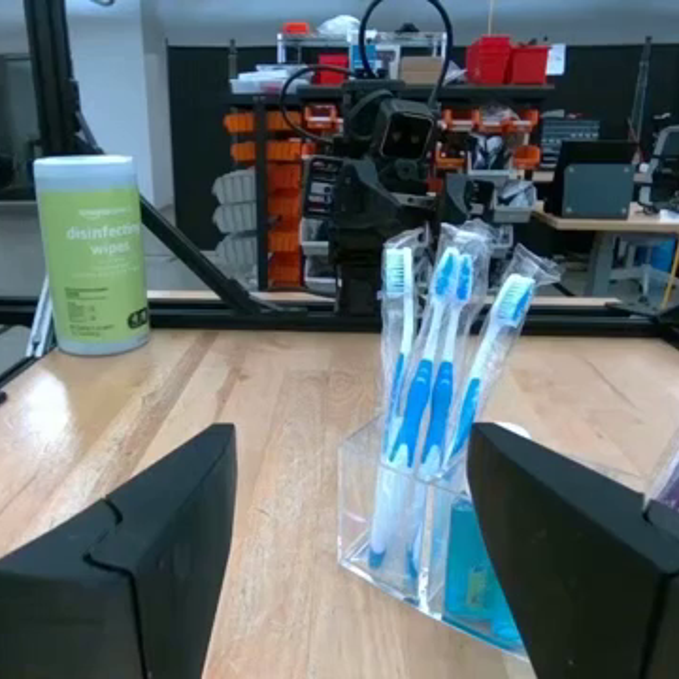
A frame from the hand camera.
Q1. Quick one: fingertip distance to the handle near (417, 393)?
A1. approximately 0.236 m

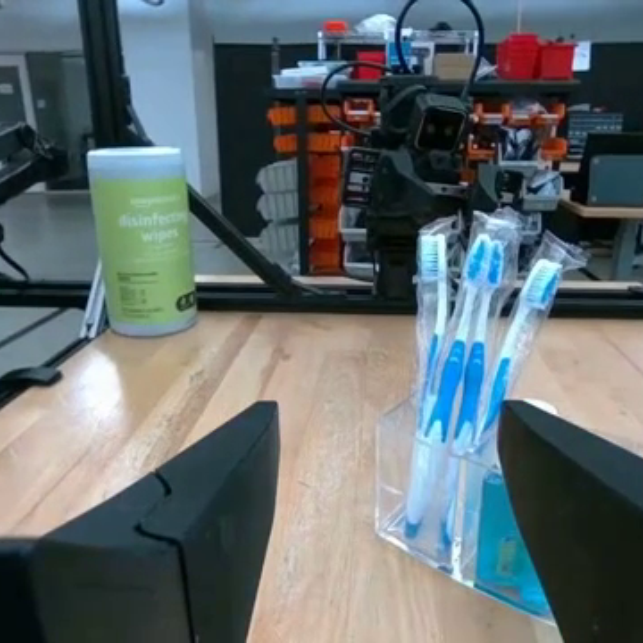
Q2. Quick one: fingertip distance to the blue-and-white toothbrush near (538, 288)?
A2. approximately 0.261 m

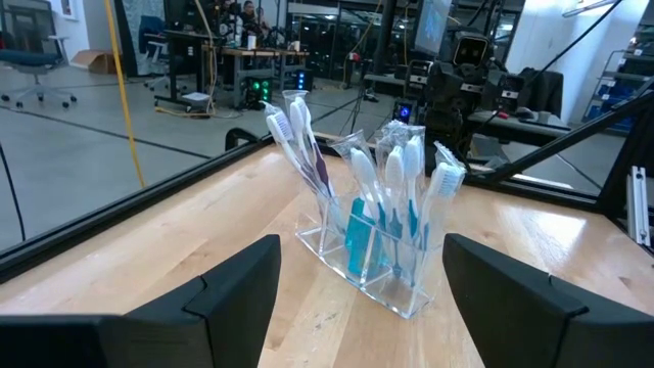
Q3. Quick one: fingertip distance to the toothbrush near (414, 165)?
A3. approximately 0.195 m

